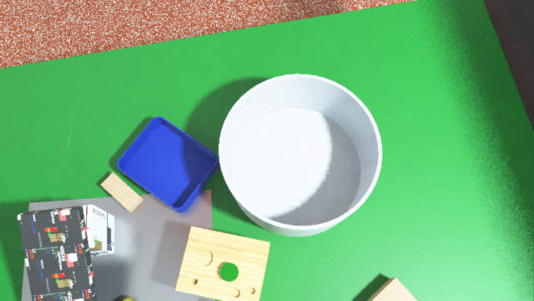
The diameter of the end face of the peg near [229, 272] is 2 centimetres.
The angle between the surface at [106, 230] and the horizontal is 90°.
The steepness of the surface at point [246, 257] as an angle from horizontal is 0°.
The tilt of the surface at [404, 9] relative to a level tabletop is 0°.
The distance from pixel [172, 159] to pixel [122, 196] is 9 centimetres.
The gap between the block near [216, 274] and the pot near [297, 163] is 2 centimetres.
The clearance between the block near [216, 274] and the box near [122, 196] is 9 centimetres.
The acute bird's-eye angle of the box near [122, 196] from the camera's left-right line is 40°.
